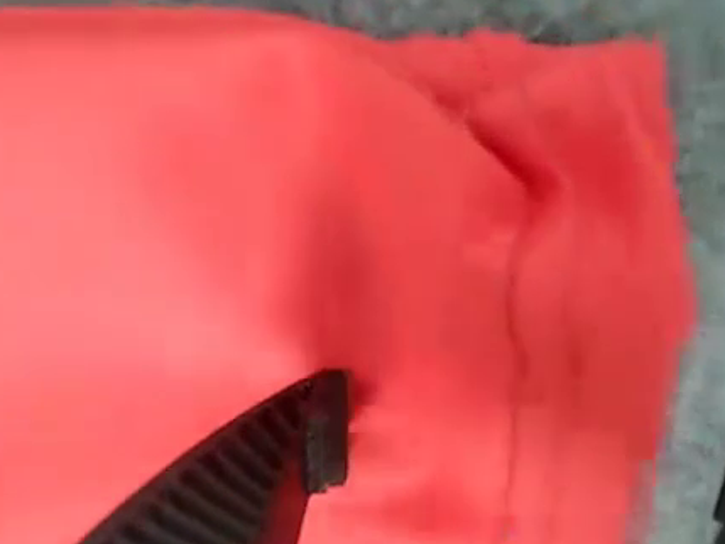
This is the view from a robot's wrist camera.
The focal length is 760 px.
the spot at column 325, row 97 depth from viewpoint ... 11.3 cm.
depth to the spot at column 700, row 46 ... 11.5 cm.
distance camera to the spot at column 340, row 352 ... 13.4 cm.
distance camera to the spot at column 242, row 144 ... 11.9 cm.
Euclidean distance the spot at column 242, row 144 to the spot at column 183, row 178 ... 1.2 cm.
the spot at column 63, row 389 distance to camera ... 14.1 cm.
